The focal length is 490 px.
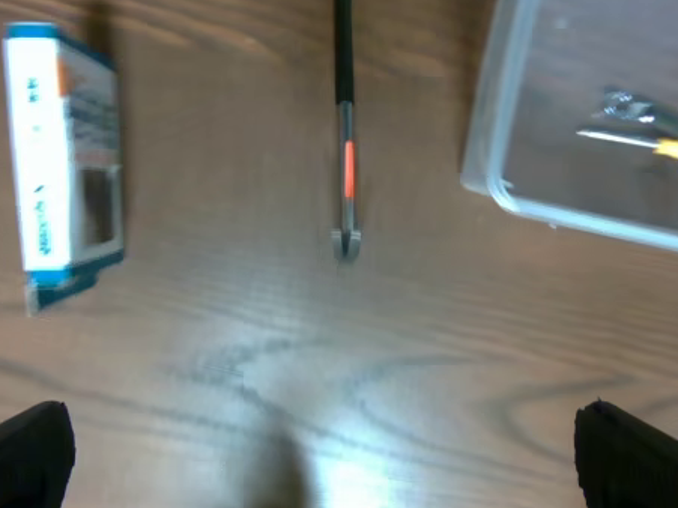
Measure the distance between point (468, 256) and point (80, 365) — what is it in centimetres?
28.1

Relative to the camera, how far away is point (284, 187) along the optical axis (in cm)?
33.0

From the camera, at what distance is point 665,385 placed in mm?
359

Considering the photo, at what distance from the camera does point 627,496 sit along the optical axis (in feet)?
0.27

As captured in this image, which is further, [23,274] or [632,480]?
[23,274]

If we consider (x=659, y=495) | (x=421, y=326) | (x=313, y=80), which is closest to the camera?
(x=659, y=495)

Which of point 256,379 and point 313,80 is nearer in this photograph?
point 313,80

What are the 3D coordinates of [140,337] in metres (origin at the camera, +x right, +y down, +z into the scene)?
(-0.138, 0.058, 0.339)

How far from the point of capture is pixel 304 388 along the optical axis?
349mm

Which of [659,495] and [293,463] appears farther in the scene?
[293,463]

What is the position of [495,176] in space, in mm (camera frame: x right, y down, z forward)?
(77, -38, 241)

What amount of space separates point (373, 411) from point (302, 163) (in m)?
0.18

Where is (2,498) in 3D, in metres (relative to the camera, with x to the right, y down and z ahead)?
(-0.051, 0.037, 0.074)

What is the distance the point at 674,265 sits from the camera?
1.139 ft

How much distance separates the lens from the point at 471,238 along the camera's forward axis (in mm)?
339

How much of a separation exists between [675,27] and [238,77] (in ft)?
0.98

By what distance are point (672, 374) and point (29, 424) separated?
0.41 meters

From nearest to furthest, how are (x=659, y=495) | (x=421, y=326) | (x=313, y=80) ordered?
(x=659, y=495) → (x=313, y=80) → (x=421, y=326)

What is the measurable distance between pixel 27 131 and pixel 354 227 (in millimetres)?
195

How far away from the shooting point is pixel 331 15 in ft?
1.04

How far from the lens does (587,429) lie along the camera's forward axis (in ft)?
0.30

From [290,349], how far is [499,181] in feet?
0.61

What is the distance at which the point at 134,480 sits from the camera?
353mm
